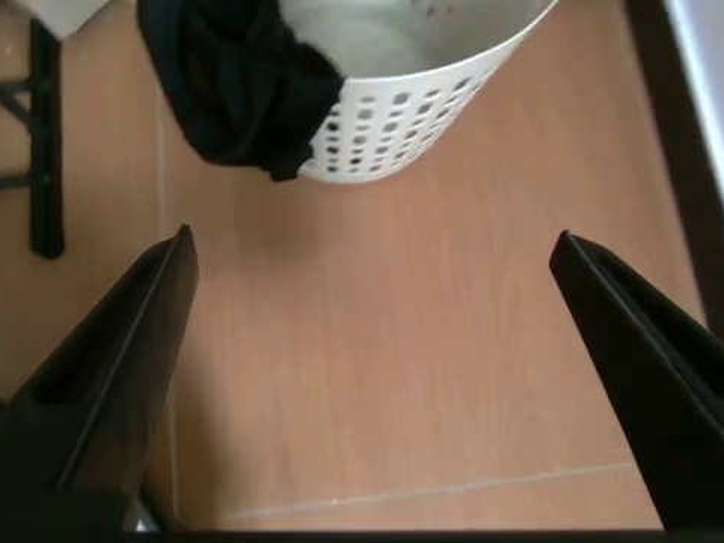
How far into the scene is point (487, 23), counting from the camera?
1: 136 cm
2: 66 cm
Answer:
2
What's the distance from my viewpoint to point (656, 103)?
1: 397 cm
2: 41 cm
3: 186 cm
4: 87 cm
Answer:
4
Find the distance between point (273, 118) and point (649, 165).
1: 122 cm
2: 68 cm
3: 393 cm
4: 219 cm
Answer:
2
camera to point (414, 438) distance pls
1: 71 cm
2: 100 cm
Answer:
1
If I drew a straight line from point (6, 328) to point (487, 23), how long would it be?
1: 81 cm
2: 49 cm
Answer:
1
